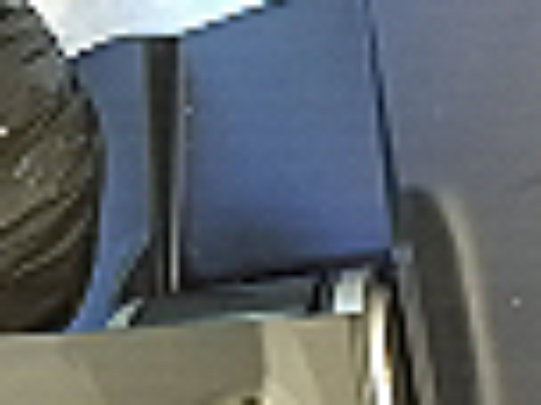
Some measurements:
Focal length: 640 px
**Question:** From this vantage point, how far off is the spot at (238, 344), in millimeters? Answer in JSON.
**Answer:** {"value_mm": 249}

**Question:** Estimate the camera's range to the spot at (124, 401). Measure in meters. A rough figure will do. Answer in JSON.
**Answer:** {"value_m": 0.19}

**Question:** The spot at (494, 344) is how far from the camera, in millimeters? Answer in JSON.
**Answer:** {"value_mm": 392}

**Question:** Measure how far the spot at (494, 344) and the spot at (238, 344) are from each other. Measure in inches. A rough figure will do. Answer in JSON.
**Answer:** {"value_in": 8}

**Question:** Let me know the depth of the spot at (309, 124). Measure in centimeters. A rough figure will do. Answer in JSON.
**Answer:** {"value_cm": 50}

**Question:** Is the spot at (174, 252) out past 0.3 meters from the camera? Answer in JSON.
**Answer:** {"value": true}

